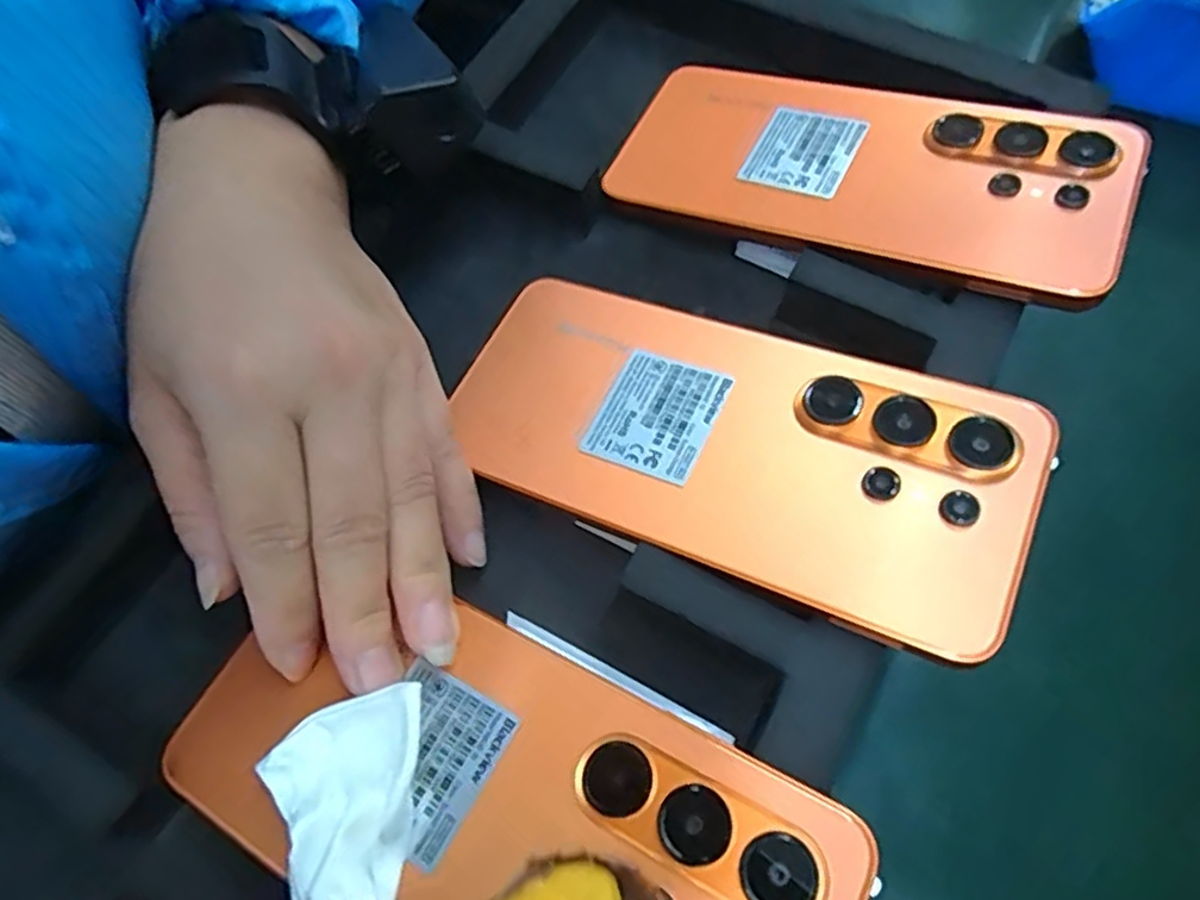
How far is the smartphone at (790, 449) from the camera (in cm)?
22.0
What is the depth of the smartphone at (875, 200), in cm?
26.3
